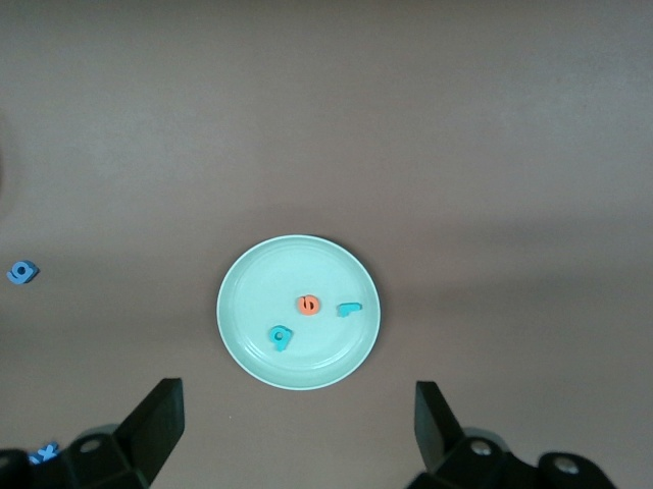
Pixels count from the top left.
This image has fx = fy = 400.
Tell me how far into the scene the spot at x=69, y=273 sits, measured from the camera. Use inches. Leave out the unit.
20.0
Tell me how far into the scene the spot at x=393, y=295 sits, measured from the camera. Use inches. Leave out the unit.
19.5
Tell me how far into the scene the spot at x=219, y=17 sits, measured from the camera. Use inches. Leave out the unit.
17.4
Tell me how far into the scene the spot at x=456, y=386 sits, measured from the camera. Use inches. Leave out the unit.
20.3
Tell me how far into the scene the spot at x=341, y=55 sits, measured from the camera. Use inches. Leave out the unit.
17.5
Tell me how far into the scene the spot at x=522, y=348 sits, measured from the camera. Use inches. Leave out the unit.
19.7
